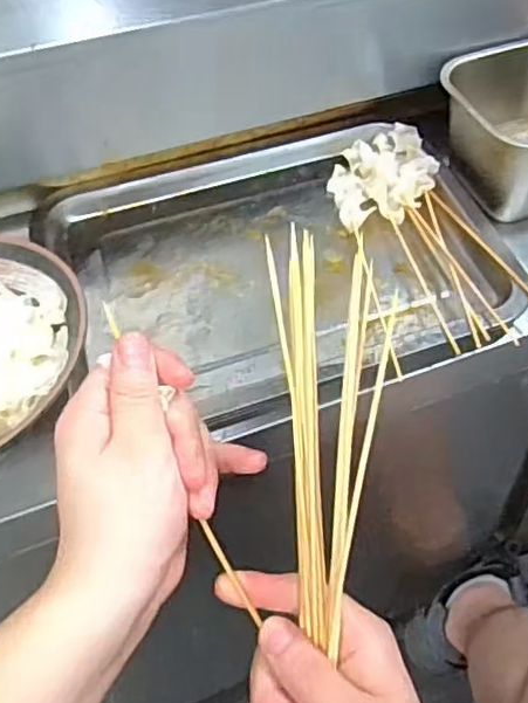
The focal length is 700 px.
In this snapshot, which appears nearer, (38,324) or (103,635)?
(103,635)

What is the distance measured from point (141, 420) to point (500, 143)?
1.151ft

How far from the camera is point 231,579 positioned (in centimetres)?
36.8

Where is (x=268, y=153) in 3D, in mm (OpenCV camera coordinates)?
(4, -180, 622)

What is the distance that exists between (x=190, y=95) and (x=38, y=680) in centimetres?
50.0

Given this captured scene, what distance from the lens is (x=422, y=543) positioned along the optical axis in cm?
87.6

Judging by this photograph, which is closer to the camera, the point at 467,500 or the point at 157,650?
the point at 467,500

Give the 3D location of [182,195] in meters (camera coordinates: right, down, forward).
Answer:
(-0.072, -0.139, 0.618)

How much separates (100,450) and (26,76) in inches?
15.92

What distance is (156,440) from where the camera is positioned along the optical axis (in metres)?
0.34

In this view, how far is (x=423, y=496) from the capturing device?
853 mm

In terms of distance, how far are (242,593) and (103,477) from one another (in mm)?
95

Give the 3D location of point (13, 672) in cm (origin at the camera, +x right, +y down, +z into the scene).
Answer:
(-10.6, 13.6, 32.8)

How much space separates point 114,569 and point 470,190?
425 mm

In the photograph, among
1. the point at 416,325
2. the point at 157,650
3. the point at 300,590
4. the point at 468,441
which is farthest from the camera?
the point at 157,650

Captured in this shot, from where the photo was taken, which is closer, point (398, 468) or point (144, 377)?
point (144, 377)

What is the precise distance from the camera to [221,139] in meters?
0.62

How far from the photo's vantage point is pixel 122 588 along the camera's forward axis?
0.33 metres

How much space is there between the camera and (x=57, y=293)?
470 millimetres

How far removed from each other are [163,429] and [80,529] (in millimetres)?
56

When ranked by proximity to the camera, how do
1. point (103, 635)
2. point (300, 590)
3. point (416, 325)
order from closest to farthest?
point (103, 635) → point (300, 590) → point (416, 325)

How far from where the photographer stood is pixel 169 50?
62.2cm

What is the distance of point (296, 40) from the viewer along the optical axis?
0.64 m
